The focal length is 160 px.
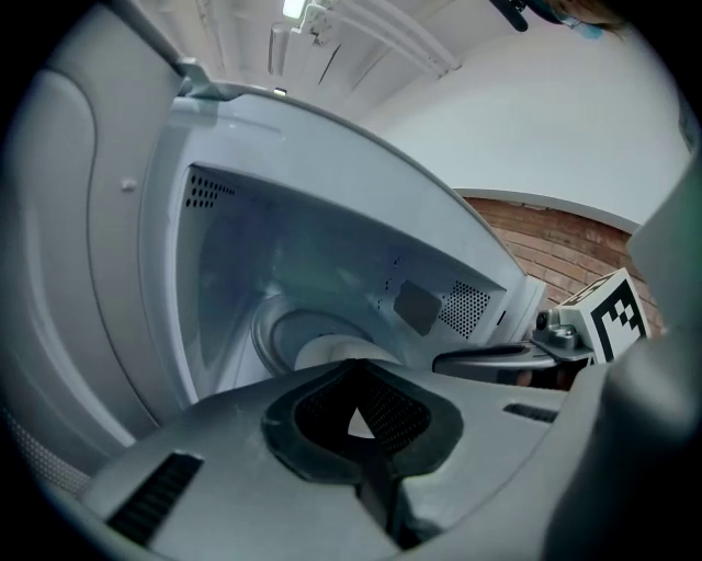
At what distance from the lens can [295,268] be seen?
0.342 metres

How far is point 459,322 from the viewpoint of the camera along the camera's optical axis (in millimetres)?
207

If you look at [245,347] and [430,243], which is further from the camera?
[245,347]

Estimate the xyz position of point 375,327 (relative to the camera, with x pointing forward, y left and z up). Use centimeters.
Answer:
(33.6, -5.0, -10.3)

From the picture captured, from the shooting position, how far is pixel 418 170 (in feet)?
0.224

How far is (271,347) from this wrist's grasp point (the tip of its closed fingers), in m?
0.148

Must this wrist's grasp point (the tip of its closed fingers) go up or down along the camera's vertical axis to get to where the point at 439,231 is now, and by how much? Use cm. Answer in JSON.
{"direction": "up", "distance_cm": 8.0}

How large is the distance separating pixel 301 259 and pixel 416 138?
148.7 cm

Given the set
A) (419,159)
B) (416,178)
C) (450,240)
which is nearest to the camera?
(416,178)

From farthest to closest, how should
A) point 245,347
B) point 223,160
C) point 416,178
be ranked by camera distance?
1. point 245,347
2. point 416,178
3. point 223,160

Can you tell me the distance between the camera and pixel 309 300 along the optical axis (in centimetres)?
33.9

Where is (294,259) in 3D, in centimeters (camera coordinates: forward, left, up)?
(33.3, 11.9, 3.9)

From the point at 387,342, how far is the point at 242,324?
24.8cm

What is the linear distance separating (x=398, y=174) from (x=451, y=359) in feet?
0.487

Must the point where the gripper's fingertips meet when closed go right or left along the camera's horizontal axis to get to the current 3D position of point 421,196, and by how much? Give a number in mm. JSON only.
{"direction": "right", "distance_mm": 27}

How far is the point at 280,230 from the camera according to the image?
0.298 meters

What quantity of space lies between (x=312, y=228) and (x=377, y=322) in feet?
0.793

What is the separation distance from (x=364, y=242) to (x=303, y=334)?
0.227 meters

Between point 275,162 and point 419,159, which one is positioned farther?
point 419,159

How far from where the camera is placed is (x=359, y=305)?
15.51 inches

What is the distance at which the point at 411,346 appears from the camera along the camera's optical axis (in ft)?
0.901

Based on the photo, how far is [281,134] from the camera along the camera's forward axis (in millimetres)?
47

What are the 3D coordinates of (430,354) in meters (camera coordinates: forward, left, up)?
(0.237, -0.126, -0.123)

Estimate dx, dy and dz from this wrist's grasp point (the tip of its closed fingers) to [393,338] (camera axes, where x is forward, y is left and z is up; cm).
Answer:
(20.2, -7.4, -6.6)

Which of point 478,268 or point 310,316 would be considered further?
point 310,316

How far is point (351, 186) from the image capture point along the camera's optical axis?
6.3 centimetres

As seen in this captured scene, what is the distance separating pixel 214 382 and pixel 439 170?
4.245 feet
